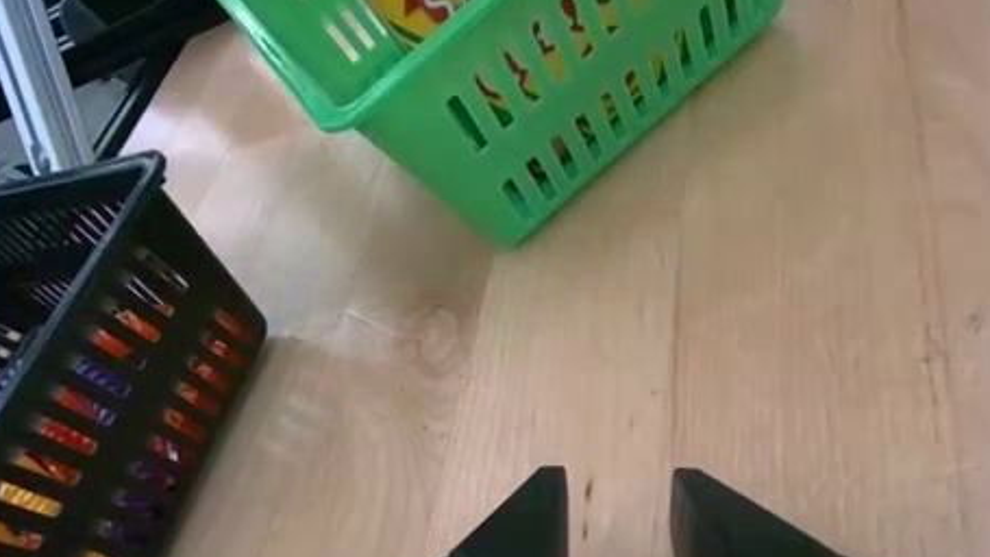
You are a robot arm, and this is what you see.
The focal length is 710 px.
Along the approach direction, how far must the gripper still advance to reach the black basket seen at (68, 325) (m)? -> In the pointing direction, the distance still to close between the jaws and the black basket seen at (68, 325) is 0.039 m.
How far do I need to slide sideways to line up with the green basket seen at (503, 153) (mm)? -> The left-right offset of the green basket seen at (503, 153) with respect to the end effector is 22 mm to the left.
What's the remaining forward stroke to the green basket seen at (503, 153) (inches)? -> Looking down the gripper's axis, the fingertips are behind the green basket seen at (503, 153) by 2.1 in.
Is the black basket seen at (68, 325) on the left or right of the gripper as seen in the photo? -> To center on the black basket seen at (68, 325), the arm must translate left.
